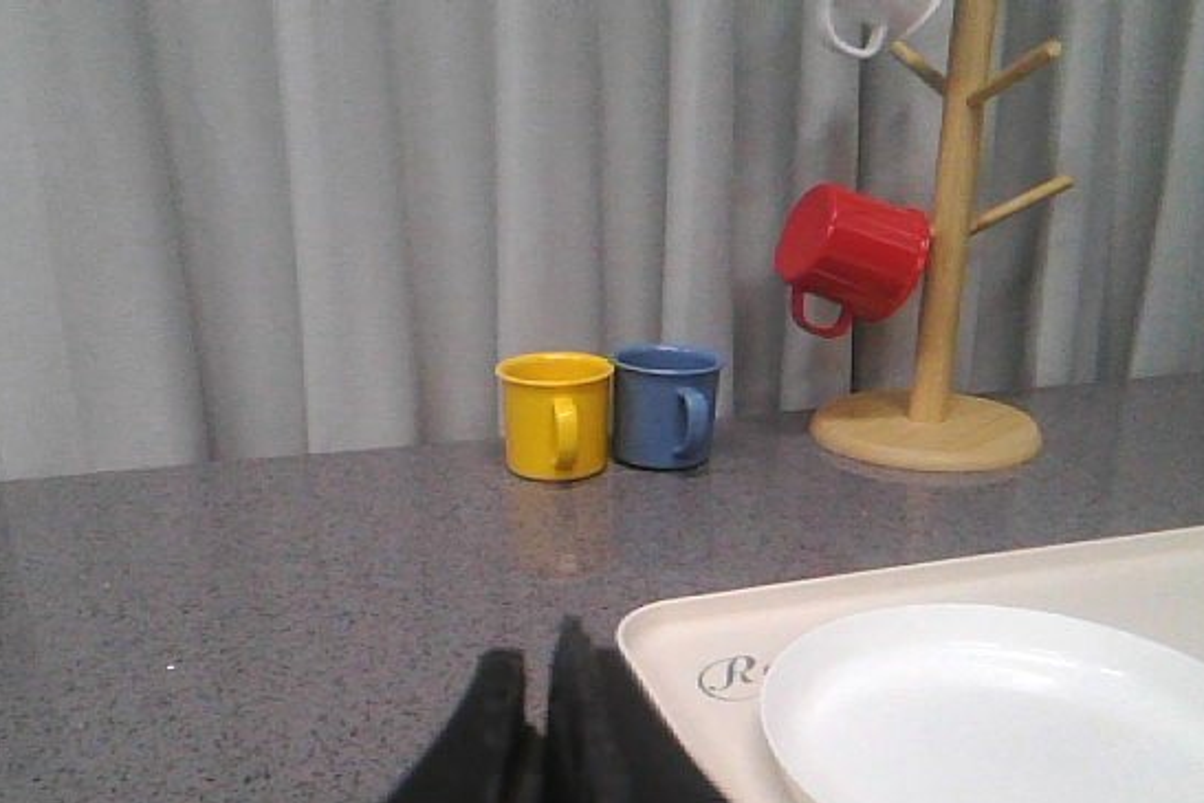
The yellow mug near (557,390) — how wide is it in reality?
about 0.067 m
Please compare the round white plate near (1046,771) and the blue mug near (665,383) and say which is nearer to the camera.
the round white plate
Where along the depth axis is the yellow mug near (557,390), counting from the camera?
about 0.665 m
